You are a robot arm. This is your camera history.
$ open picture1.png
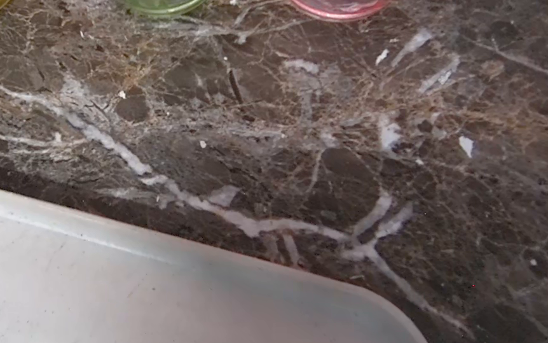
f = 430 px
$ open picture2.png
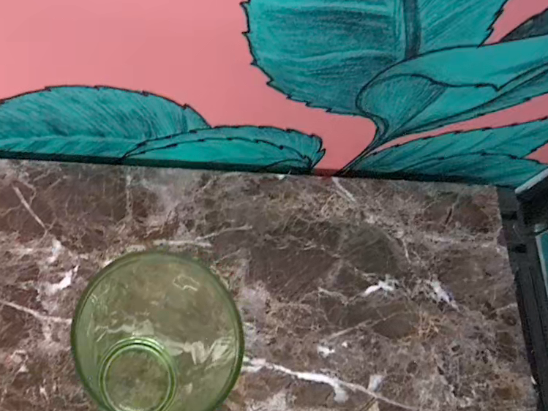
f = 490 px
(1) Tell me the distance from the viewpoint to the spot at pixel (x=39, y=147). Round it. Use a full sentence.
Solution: Looking through the camera, the spot at pixel (x=39, y=147) is about 40 cm away.
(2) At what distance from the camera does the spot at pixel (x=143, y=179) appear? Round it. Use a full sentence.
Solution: The estimated depth of the spot at pixel (x=143, y=179) from the camera is 41 cm.
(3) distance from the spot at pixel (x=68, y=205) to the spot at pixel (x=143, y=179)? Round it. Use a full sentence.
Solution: The spot at pixel (x=68, y=205) and the spot at pixel (x=143, y=179) are 7 cm apart.
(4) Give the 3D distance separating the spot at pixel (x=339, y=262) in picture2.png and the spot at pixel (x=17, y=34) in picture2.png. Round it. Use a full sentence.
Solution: The direct distance between the spot at pixel (x=339, y=262) in picture2.png and the spot at pixel (x=17, y=34) in picture2.png works out to 29 cm.
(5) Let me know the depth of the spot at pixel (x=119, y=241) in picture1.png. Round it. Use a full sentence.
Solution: The spot at pixel (x=119, y=241) in picture1.png has a depth from the camera of 17 cm.
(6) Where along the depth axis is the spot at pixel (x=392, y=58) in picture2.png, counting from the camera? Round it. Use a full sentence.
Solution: From the lens, the spot at pixel (x=392, y=58) in picture2.png is about 39 cm away.
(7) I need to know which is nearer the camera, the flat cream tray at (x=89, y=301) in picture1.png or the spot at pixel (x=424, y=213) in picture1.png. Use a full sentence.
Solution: In the depth comparison of the flat cream tray at (x=89, y=301) in picture1.png and the spot at pixel (x=424, y=213) in picture1.png, the closer one is the flat cream tray at (x=89, y=301) in picture1.png.
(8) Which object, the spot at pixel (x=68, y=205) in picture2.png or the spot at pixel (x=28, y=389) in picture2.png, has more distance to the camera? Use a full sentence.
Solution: Between the spot at pixel (x=68, y=205) in picture2.png and the spot at pixel (x=28, y=389) in picture2.png, the object deeper in the scene is the spot at pixel (x=68, y=205) in picture2.png.
